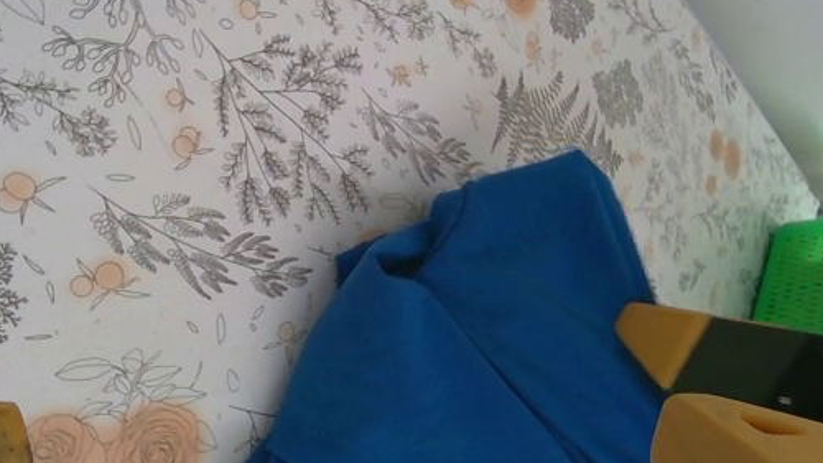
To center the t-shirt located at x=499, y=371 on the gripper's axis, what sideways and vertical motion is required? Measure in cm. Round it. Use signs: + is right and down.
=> (7, 13)
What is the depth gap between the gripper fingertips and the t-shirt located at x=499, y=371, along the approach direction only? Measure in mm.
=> 157
